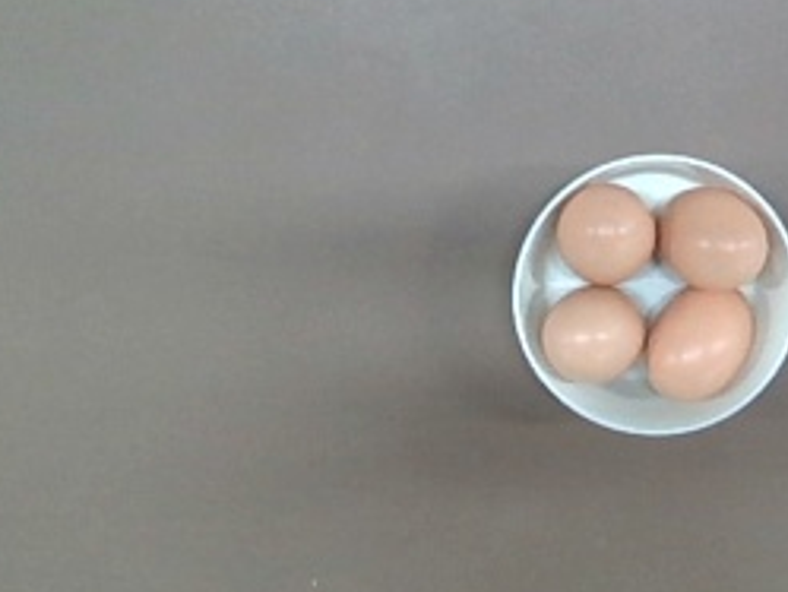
To push the brown egg at pixel (x=697, y=352) off the nearer of the photo's left and right edges, which side of it do I poke, left or right? Answer in JSON. -> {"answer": "left"}
Swinging the camera right or left would put the brown egg at pixel (x=697, y=352) closer to the centre of view. Which is it? Answer in JSON. -> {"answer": "right"}
Which half of the frame is the better place to drop a tool that must not touch the white bowl at pixel (x=618, y=406), left or right? Answer in JSON. -> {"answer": "left"}
If a sorter got both items wrong, which would it have put in the 'small' bin: the white bowl at pixel (x=618, y=406) or the topmost egg at pixel (x=606, y=232)? Answer in JSON. -> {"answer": "the white bowl"}
When carrying the white bowl at pixel (x=618, y=406) past obstacles, does the arm need less clearance than with the topmost egg at pixel (x=606, y=232)? Answer in JSON. -> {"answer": "no"}
